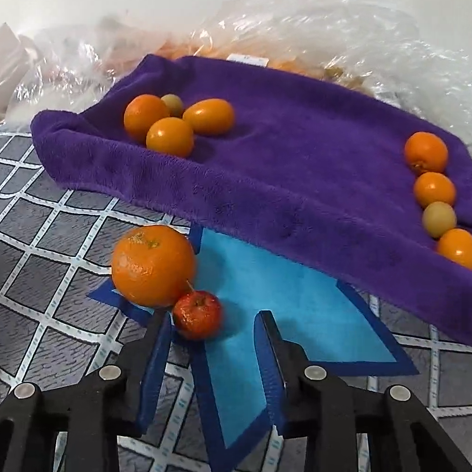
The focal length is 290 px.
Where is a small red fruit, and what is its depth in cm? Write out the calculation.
Pixel: (197, 315)
Endpoints: (197, 290), (197, 340)
Apparent span = 340 - 290 = 50 px
Physical span ~ 2.2 cm
Distance = focal length * physical span / apparent span = 290 * 2.2 / 50 = 12.8 cm
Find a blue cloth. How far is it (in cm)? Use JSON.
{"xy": [272, 301], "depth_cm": 14.1}
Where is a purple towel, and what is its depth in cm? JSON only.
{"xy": [300, 170], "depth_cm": 19.9}
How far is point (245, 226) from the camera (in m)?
0.154
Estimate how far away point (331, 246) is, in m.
0.137
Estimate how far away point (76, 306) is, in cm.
13.7
